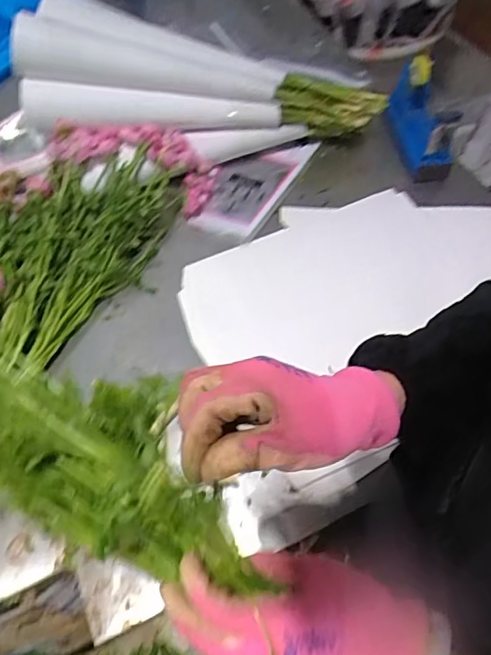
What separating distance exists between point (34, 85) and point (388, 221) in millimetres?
630

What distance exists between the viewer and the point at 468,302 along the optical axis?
1.426 feet

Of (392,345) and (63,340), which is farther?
(63,340)

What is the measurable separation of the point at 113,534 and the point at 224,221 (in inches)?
26.17

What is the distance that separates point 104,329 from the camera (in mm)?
797

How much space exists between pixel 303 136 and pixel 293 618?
2.760 ft

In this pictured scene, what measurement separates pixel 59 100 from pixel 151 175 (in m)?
0.208

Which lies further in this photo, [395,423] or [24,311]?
[24,311]

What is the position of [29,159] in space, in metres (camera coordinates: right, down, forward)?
(-0.386, -0.300, 0.964)

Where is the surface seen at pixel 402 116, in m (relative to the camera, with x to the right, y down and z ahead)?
(0.293, -0.393, 0.995)

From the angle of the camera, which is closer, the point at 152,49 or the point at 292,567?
the point at 292,567

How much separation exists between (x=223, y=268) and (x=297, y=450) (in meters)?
0.570

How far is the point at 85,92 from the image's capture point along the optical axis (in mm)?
901

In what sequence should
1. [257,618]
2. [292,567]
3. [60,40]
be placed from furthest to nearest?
[60,40] → [292,567] → [257,618]

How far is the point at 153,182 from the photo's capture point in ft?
2.958

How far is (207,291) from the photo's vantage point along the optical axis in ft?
2.750

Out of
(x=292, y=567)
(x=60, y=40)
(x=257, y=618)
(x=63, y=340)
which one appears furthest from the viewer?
(x=60, y=40)

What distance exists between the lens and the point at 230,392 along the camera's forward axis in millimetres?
294

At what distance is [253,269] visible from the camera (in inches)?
33.83

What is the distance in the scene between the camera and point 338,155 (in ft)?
3.213

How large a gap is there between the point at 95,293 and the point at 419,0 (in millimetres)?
1629

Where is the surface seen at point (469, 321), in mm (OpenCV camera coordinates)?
(165, -5, 394)

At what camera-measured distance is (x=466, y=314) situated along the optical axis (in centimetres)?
41.3
